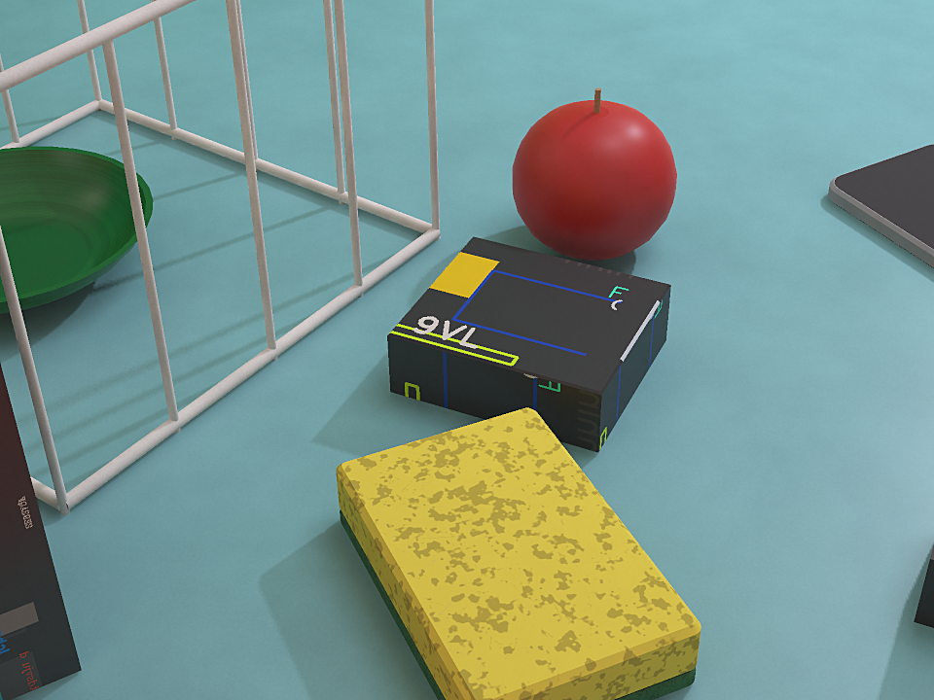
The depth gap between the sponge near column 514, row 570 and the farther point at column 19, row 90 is 313 mm.
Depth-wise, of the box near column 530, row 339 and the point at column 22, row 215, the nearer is the box near column 530, row 339.
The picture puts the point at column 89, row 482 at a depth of 489 mm.
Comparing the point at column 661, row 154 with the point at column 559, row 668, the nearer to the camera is the point at column 559, row 668.
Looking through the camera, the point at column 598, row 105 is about 575 mm away.
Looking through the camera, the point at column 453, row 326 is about 522 mm away.
